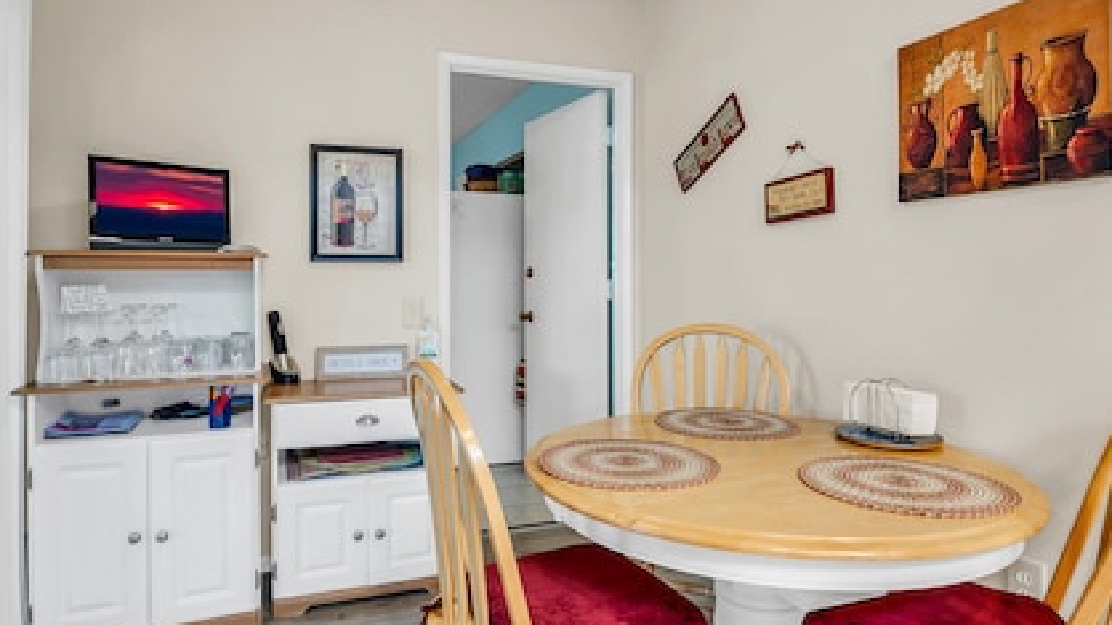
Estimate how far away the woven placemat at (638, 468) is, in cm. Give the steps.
Endpoints: (536, 464), (719, 465)
Actual size ~ 40.0 cm
Size in pixels = sqrt((719 - 536)**2 + (465 - 464)**2) = 183 px
Focal length ~ 680 px
Depth = focal length * actual size / size in pixels = 680 * 40.0 / 183 = 148.6 cm
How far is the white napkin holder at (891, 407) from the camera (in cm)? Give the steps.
Endpoints: (843, 399), (939, 416)
Actual size ~ 23.5 cm
Size in pixels = sqrt((939 - 843)**2 + (416 - 399)**2) = 97 px
Depth = focal length * actual size / size in pixels = 680 * 23.5 / 97 = 164.7 cm
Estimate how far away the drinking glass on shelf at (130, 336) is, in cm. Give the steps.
Endpoints: (129, 302), (130, 380)
Actual size ~ 26.0 cm
Size in pixels = sqrt((130 - 129)**2 + (380 - 302)**2) = 78 px
Depth = focal length * actual size / size in pixels = 680 * 26.0 / 78 = 226.7 cm
